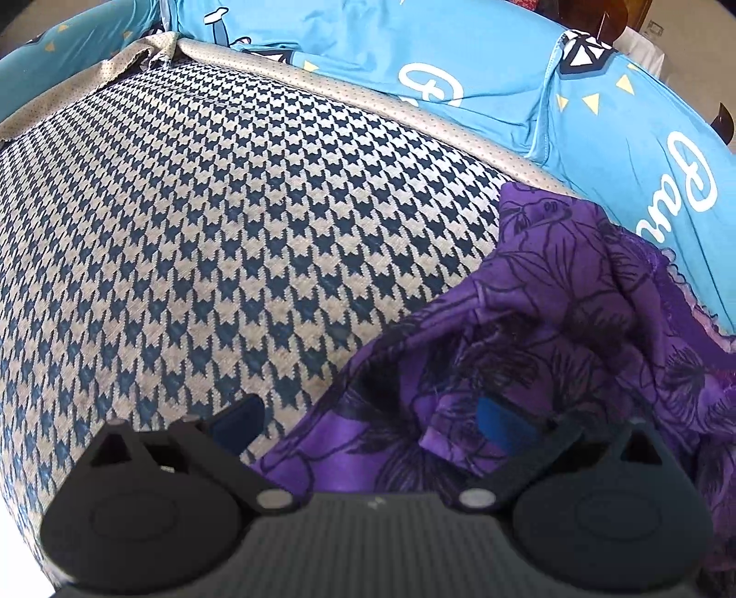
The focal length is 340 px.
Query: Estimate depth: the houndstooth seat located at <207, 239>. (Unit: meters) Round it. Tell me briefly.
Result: Measured from the camera, the houndstooth seat located at <207, 239> is 0.21 m away.
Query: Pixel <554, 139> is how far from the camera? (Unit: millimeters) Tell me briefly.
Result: The estimated depth of pixel <554, 139> from the camera is 272 mm.
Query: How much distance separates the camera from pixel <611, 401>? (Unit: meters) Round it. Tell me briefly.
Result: From where the picture was taken, pixel <611, 401> is about 0.17 m away.
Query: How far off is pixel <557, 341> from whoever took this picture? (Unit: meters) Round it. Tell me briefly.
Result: In this image, the depth of pixel <557, 341> is roughly 0.17 m.
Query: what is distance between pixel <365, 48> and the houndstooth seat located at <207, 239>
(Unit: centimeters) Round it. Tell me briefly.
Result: A string stretched from pixel <365, 48> to the houndstooth seat located at <207, 239> would measure 29 cm.
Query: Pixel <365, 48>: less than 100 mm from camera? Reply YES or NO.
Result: NO
